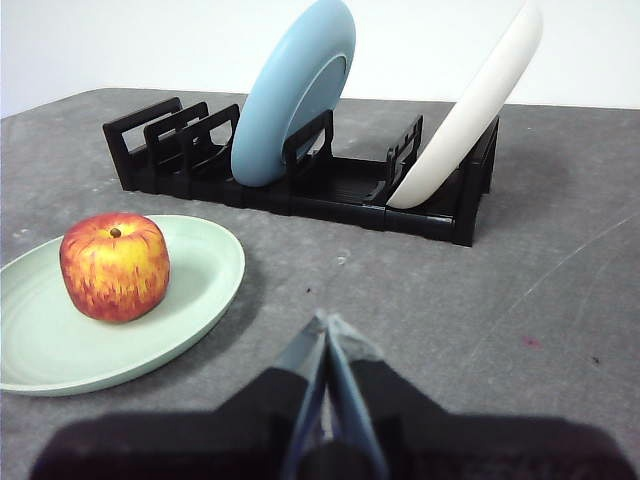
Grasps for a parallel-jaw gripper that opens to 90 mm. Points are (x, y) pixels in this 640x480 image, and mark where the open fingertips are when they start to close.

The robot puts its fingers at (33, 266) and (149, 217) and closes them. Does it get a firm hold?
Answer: No

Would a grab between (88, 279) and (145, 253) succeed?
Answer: No

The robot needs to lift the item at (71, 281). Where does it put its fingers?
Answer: [[47, 291], [181, 245]]

